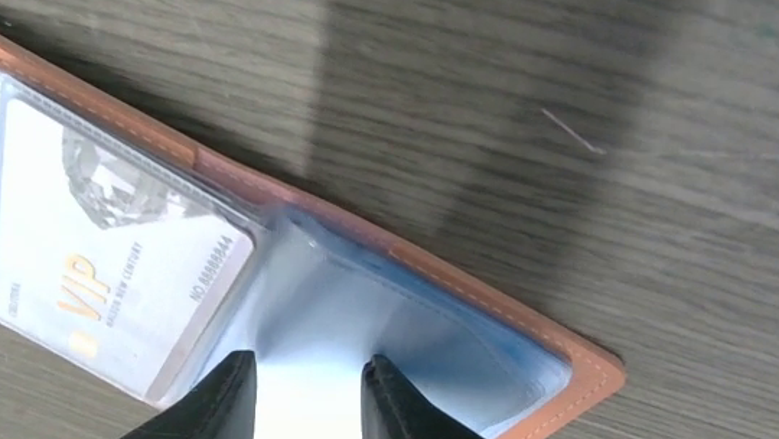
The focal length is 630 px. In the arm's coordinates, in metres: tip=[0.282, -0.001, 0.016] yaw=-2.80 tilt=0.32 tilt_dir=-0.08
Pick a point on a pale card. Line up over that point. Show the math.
Pale card: at (104, 273)
Where the gripper would land: (308, 355)
Error right in the picture ≈ -0.049 m
Error up in the picture ≈ 0.018 m
Picture right, in the arm's axes = (cos(yaw), sin(yaw)) = (cos(-2.80), sin(-2.80)) = (-0.942, -0.335)
Picture up, in the arm's axes = (-sin(yaw), cos(yaw)) = (0.335, -0.942)
Move = error right × picture right + error up × picture up = -0.049 × (-0.942, -0.335) + 0.018 × (0.335, -0.942) = (0.052, -0.001) m
New position = tip + move = (0.282, -0.001) + (0.052, -0.001) = (0.334, -0.002) m
Length of the move = √(0.052² + (-0.001)²) = 0.052 m
Lined up before the move (within 0.02 m)? 0.052 ≥ 0.02, so no
